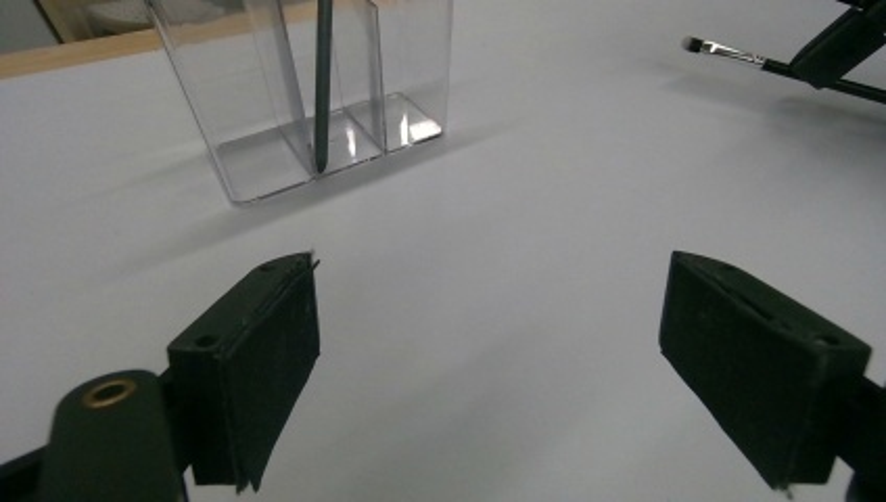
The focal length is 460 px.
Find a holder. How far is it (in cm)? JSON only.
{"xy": [255, 53], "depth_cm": 18.2}
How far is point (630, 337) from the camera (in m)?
0.184
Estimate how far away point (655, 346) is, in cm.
18.2
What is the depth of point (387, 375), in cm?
16.9
